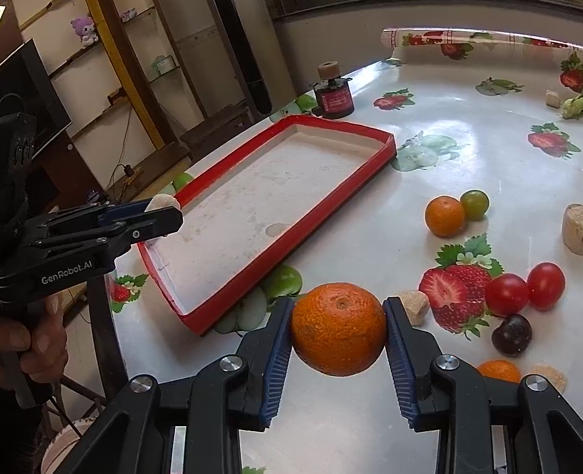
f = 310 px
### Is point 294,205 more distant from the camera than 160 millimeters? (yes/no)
yes

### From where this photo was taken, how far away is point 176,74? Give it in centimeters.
approx. 181.3 centimeters

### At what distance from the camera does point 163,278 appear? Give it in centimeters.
approx. 33.5 centimeters

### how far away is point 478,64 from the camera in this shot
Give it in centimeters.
approx. 45.7 centimeters

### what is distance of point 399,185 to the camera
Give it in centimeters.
approx. 30.8 centimeters

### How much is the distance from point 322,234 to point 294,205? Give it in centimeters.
approx. 5.9 centimeters

